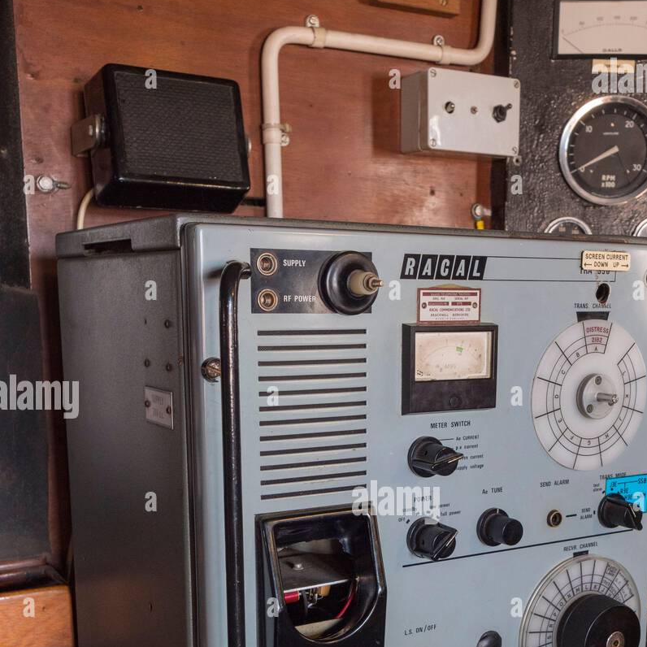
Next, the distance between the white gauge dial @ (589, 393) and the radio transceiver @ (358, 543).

approx. 21.7 centimeters

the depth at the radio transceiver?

approx. 102.6 centimeters

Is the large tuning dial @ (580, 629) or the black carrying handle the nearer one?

the black carrying handle

